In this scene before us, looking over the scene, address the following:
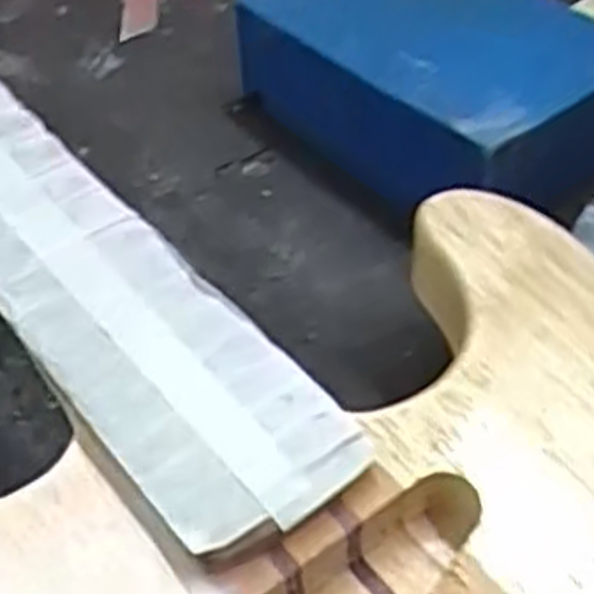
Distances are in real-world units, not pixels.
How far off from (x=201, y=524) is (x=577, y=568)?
9.9 cm

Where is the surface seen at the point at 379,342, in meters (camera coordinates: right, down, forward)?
(0.032, 0.017, 0.419)

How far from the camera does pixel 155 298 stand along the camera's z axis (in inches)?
13.38

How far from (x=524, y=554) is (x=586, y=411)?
5.1 cm

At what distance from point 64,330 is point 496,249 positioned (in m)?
0.143

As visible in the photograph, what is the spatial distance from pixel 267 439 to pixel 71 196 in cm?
11.8

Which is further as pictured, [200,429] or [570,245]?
[570,245]

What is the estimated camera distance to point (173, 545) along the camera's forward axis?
0.292 meters

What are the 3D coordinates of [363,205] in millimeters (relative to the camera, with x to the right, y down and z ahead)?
(29, -39, 470)

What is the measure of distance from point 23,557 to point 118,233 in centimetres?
11.2

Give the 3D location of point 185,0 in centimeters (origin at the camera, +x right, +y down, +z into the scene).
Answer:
(-6.1, -16.3, 60.3)

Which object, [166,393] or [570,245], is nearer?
[166,393]

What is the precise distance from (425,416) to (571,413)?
0.043 m

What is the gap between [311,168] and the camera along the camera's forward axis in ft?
1.591

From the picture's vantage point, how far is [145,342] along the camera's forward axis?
0.330m

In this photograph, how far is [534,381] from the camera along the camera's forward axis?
0.324 meters

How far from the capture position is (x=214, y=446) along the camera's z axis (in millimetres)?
306

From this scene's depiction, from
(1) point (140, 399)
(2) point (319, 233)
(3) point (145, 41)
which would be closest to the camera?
(1) point (140, 399)

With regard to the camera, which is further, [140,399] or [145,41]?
[145,41]

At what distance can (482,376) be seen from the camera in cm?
32.7

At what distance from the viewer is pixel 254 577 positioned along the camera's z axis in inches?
11.31

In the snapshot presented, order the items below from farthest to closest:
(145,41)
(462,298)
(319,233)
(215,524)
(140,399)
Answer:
(145,41) > (319,233) > (462,298) > (140,399) > (215,524)

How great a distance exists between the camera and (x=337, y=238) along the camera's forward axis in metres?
0.456
